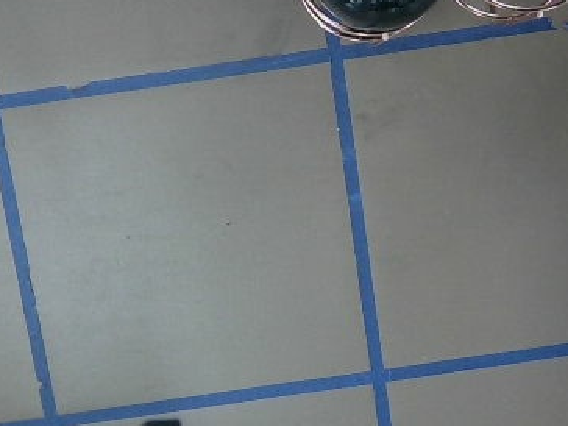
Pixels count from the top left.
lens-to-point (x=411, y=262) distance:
52.5 centimeters.
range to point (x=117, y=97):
51.7 centimeters.
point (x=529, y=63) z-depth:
49.1 centimeters.
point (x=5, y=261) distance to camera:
54.7 centimeters.
